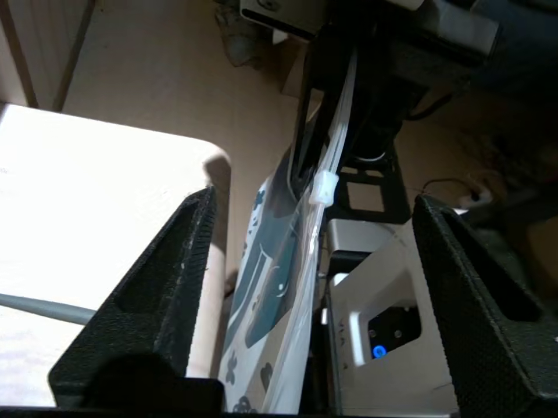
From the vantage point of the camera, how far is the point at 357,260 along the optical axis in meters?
0.480

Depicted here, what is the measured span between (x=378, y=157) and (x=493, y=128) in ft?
4.889

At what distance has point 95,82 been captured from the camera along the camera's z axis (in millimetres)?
1189

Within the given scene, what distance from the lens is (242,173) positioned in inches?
47.39

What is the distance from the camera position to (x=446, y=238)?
0.098 m

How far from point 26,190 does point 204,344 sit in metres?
0.193

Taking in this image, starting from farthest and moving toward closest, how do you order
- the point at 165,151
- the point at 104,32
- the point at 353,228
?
the point at 104,32, the point at 353,228, the point at 165,151

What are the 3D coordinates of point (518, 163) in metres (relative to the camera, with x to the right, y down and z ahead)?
(1.131, -0.215, 1.746)

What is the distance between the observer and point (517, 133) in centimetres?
179.7

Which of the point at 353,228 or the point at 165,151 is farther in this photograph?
the point at 353,228

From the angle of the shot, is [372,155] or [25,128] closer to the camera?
[25,128]

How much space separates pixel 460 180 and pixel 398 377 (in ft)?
4.957

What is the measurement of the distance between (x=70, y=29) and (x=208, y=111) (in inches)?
18.17

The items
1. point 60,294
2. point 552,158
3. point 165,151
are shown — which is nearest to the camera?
point 60,294

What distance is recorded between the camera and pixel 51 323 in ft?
0.887

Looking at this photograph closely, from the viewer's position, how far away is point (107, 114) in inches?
45.14

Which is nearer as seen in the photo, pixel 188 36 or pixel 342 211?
pixel 342 211

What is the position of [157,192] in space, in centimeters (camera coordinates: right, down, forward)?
(-11.0, -1.5, 34.8)

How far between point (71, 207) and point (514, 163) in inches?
75.83

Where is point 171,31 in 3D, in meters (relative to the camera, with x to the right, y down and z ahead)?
(-0.401, -0.666, 1.429)

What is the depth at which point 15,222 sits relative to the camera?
0.300 metres

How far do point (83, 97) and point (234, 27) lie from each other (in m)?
0.627

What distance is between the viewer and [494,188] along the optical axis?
1.622m
